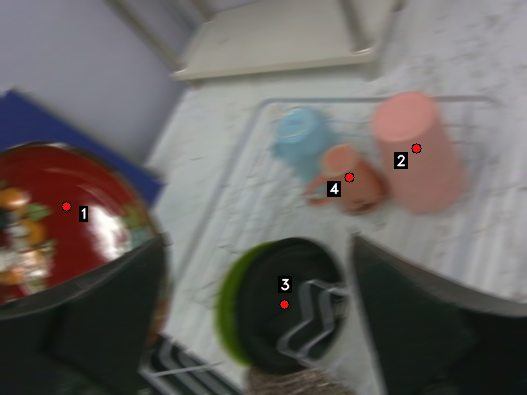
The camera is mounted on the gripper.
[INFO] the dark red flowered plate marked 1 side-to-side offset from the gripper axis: 128 mm to the left
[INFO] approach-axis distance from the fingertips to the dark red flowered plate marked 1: 54 mm
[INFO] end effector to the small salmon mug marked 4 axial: 170 mm
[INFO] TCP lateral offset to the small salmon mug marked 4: 101 mm to the right
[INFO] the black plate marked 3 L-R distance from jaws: 27 mm to the right
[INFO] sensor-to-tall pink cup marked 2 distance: 297 mm
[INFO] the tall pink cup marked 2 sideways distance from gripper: 146 mm to the right
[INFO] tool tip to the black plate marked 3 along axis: 60 mm
